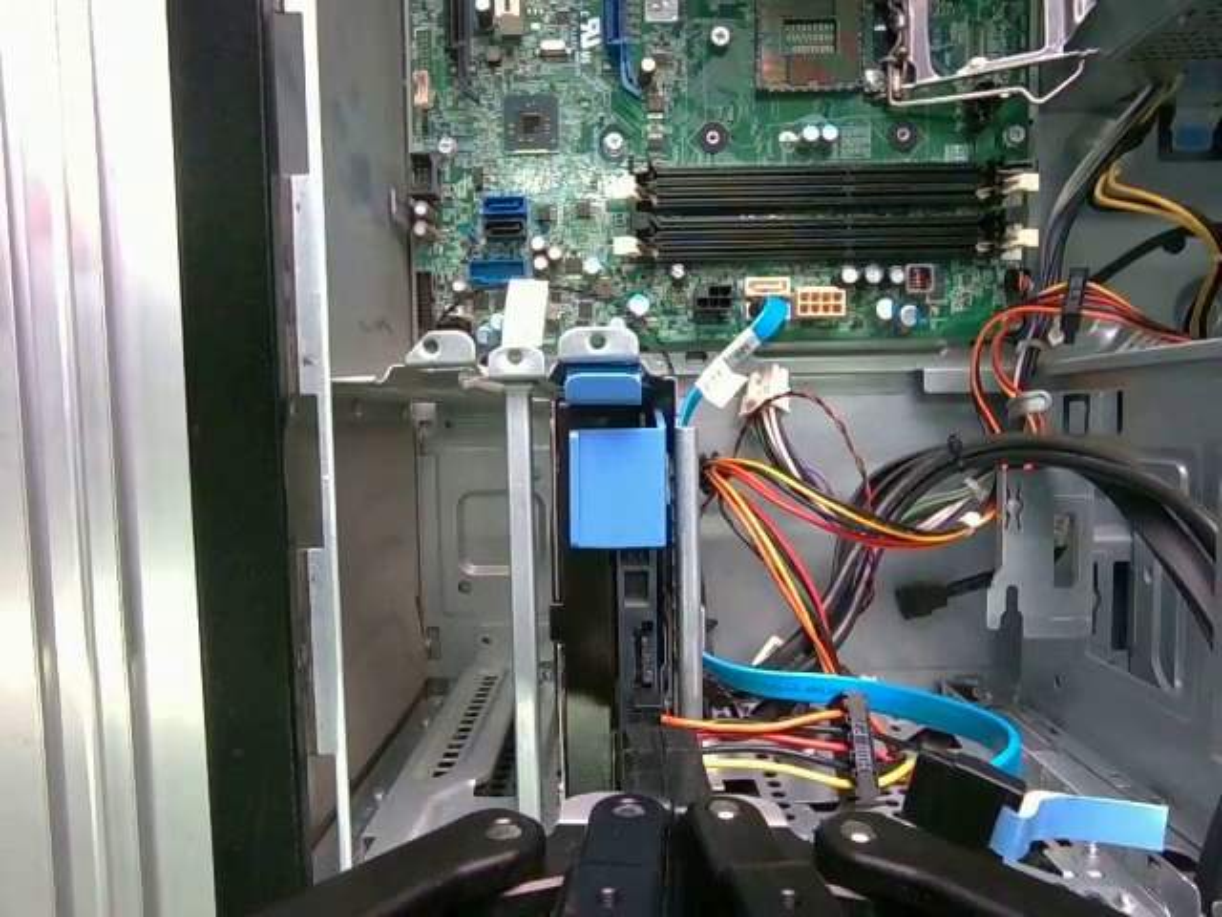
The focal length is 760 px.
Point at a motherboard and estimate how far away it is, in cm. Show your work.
Location: (684, 161)
Edges: (411, 174), (1014, 174)
Size in the image = 1014 − 411 = 603 px
Physical size ≈ 23.3 cm
Depth = focal length × physical size / size in the image = 760 × 23.3 / 603 = 29.4 cm
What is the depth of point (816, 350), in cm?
31.2
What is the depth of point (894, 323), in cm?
30.2
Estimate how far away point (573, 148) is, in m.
0.300
